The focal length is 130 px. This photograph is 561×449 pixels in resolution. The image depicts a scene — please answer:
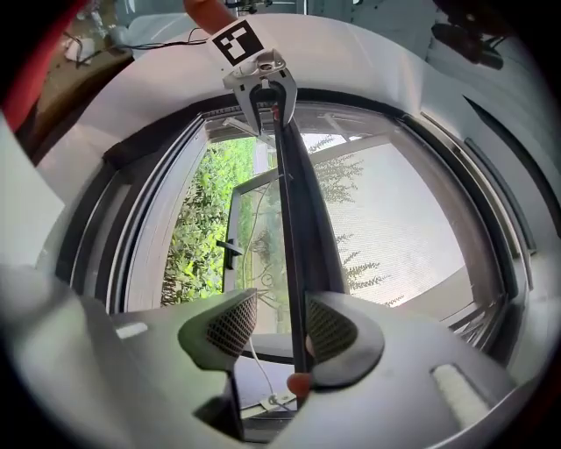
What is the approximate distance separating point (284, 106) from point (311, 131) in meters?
0.301

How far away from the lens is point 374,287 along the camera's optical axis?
0.288 metres

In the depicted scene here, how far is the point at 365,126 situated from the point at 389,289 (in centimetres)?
55.4

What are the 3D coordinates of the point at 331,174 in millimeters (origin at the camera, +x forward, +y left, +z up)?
(468, -201, 191)

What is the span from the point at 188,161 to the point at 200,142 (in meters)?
0.090

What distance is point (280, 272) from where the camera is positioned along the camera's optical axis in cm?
43.0

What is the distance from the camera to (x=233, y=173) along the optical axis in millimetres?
872

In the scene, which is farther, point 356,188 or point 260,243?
point 260,243

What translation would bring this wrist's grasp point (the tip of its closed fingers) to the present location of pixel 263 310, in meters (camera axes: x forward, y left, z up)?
(0.293, 0.044, -0.231)

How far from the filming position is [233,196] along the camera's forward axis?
63.1 centimetres

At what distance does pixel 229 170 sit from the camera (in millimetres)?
818

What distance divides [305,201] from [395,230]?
1.199ft

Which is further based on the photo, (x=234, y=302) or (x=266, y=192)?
(x=266, y=192)

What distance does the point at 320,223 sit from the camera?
0.366 feet

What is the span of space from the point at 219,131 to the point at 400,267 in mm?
696

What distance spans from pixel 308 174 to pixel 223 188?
2.423ft

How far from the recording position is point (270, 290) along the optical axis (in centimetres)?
41.8

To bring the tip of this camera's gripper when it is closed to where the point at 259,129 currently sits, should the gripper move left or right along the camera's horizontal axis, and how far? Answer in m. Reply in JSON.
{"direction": "left", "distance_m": 0.030}

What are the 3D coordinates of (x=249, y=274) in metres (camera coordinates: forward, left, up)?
(0.473, 0.110, -0.185)

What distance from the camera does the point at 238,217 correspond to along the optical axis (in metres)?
0.604

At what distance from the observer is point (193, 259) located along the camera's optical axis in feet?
1.625

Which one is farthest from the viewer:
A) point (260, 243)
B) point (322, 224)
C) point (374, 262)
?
point (260, 243)

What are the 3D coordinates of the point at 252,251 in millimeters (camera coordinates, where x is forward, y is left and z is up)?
(506, 101, -101)

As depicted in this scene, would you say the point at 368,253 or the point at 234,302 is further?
the point at 368,253

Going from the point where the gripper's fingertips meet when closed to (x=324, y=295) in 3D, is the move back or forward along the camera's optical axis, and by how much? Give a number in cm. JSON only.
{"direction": "back", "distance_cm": 1.9}

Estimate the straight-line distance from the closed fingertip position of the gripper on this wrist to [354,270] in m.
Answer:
0.316

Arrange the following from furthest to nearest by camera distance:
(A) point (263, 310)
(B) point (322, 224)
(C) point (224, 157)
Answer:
(C) point (224, 157), (A) point (263, 310), (B) point (322, 224)
